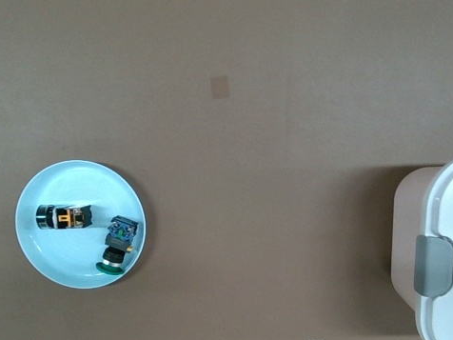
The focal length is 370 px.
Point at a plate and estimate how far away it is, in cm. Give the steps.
Pixel: (65, 255)
Edge pixels: (15, 224), (145, 224)
Size in pixels = 145 − 15 = 130 px
True size ≈ 18.5 cm
Depth = focal length × true size ÷ size in pixels = 370 × 18.5 ÷ 130 = 52.7 cm
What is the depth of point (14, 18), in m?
0.498
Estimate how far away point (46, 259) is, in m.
0.547
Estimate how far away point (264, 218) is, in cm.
53.4
